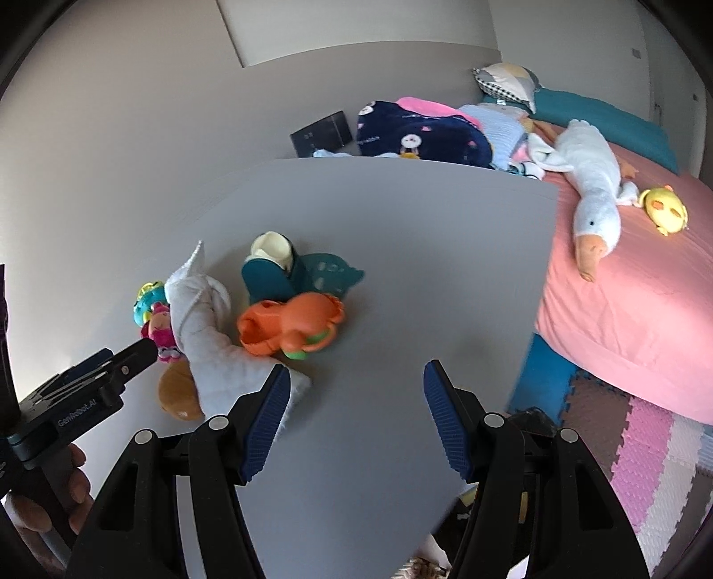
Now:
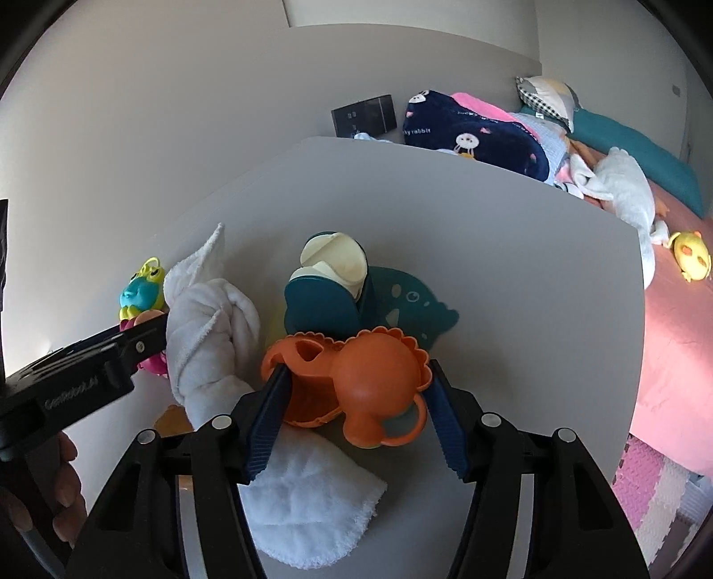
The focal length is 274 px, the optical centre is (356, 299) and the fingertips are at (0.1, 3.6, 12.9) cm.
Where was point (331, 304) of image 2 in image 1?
[270, 276]
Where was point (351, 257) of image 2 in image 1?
[279, 244]
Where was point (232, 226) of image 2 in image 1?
[210, 241]
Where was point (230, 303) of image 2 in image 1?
[209, 287]
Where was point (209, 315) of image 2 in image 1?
[196, 292]
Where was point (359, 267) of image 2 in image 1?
[284, 249]
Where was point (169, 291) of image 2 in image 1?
[170, 291]
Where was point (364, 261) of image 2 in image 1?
[289, 246]
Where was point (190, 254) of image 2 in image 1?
[180, 266]
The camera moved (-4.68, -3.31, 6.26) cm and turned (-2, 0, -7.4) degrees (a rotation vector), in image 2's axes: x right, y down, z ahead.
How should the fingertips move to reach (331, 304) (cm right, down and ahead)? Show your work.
Same point in image 1: (270, 276)
Lens distortion: too large to triangulate
Depth by eye ≈ 11.9 cm
Right of the camera = (x - centre x) × depth / focal length = (331 - 356) × 11.9 / 274 = -1.1 cm
Down from the camera = (y - centre y) × depth / focal length = (304 - 299) × 11.9 / 274 = 0.2 cm
Offset = (right, down, depth) - fingertips = (-1.1, 0.2, 11.9) - (0.1, 3.6, 12.9) = (-1.2, -3.4, -1.0) cm
Is that point where the fingertips would close? no
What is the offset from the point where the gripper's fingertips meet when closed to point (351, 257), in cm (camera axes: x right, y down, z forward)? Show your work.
Same point in image 1: (279, 244)
Lens distortion: small
Corrected for the turn = (279, 244) rotated by (2, 0, 7.4) degrees = (287, 224)
Parallax in x = 287 - 351 = -64 px
Pixels from centre = 287 - 356 = -69 px
Depth = (focal length × move right - pixels from centre × move ahead) / parallax = (274 × (-4.68) - (-69) × 6.26) / (-64) = (-1282.32 - (-431.94)) / (-64) = -850.38 / (-64) = 13.3 cm
Right of the camera = (x - centre x) × depth / focal length = (351 - 356) × 13.3 / 274 = -0.2 cm
Down from the camera = (y - centre y) × depth / focal length = (257 - 299) × 13.3 / 274 = -2.0 cm
Offset = (right, down, depth) - fingertips = (-0.2, -2.0, 13.3) - (0.1, 3.6, 12.9) = (-0.3, -5.6, 0.4) cm
Is that point where the fingertips would close? no
